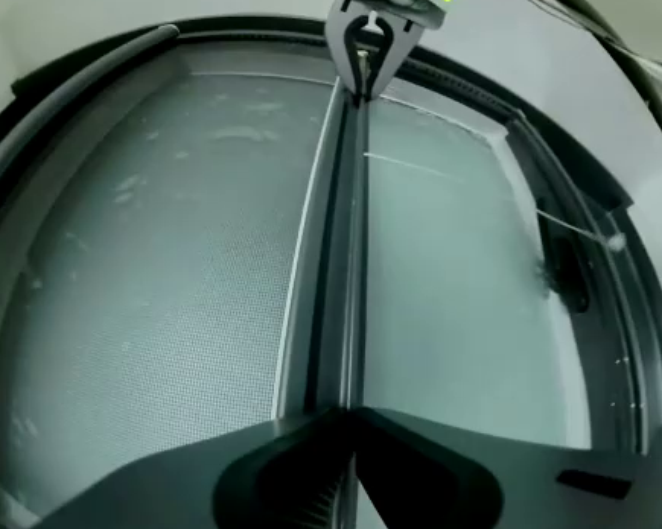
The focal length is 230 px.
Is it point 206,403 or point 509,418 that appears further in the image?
point 509,418

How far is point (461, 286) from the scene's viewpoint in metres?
0.216

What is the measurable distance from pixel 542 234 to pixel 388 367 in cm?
30.8

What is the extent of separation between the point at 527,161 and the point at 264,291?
0.531 meters

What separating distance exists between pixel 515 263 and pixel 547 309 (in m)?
0.078

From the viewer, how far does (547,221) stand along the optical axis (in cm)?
26.4

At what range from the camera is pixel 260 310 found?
172 mm

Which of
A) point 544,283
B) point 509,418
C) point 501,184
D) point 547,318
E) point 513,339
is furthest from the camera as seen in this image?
point 501,184

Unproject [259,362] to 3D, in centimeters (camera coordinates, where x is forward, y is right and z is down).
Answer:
(15.4, -5.3, 7.0)

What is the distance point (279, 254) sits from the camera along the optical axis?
0.649ft

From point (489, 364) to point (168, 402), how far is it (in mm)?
278

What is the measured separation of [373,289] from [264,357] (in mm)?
106

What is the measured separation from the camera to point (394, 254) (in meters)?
0.218

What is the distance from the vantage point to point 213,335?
158mm

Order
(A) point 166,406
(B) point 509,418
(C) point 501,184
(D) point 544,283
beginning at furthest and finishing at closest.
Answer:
(C) point 501,184, (D) point 544,283, (B) point 509,418, (A) point 166,406

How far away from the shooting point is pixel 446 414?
0.152m

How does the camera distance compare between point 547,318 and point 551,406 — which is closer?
point 551,406

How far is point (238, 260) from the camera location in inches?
7.45

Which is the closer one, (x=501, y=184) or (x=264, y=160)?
(x=264, y=160)

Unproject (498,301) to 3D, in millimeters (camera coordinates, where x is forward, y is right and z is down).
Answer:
(216, 186, 36)

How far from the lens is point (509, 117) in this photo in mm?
395

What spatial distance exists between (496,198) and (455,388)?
0.990 feet

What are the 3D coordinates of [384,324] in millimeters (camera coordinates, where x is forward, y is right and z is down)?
(183, 44, 50)
